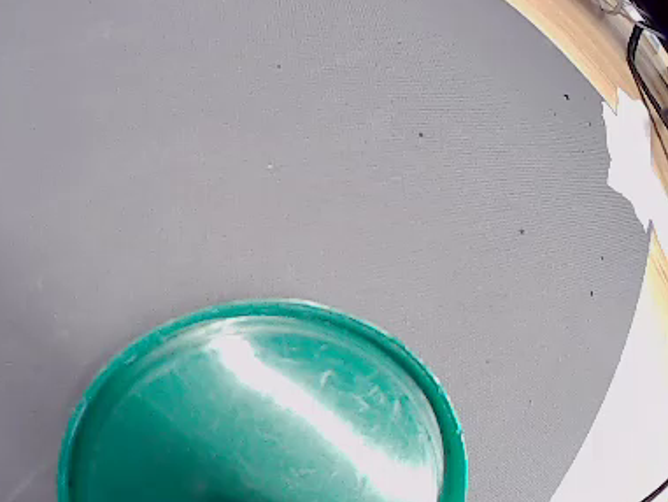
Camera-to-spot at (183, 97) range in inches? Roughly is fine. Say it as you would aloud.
Four inches.
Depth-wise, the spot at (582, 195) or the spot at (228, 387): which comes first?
The spot at (228, 387).
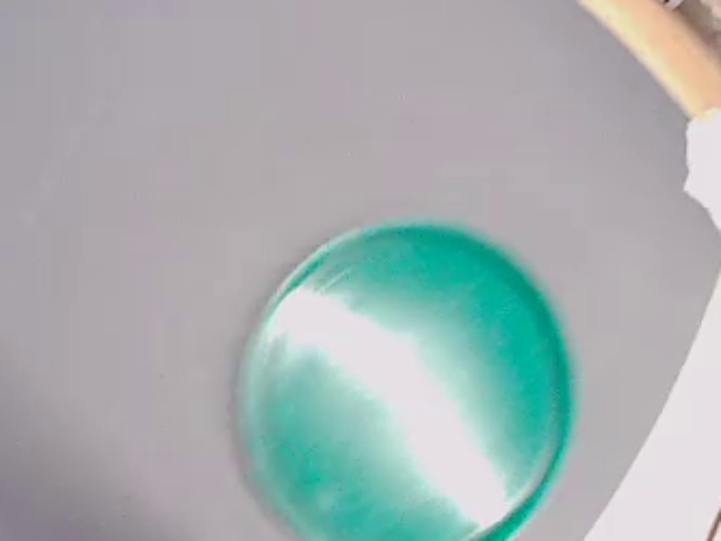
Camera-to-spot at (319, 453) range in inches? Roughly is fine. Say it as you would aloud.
Five inches.
